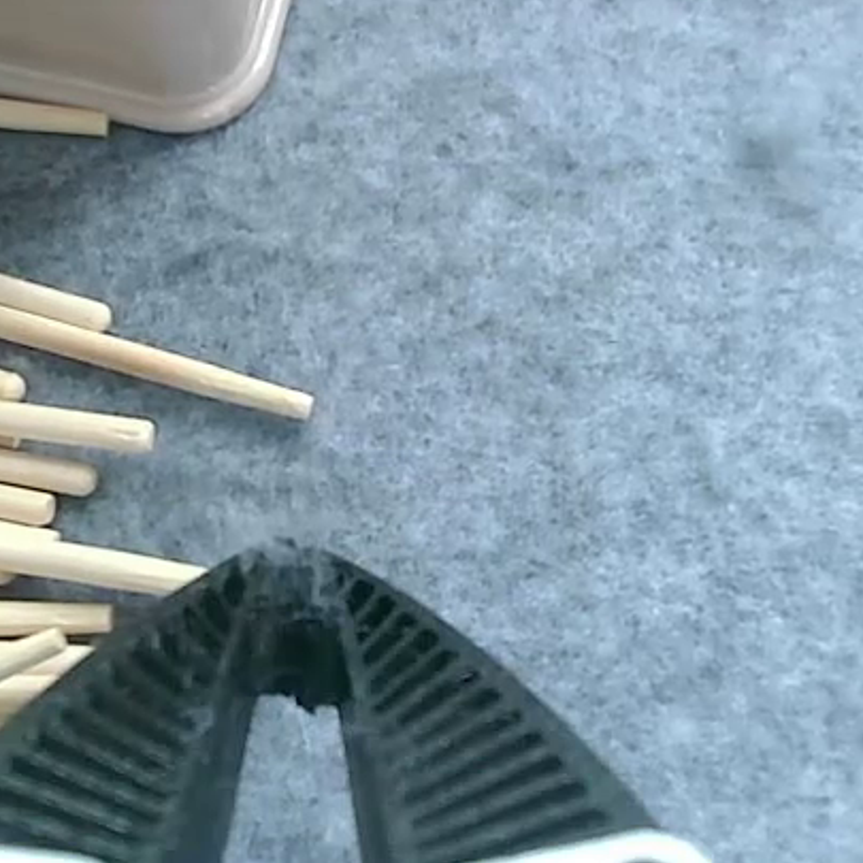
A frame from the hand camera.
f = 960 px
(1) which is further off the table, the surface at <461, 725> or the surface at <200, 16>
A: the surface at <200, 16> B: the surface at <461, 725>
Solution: B
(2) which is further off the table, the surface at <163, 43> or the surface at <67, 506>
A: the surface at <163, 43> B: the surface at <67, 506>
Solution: A
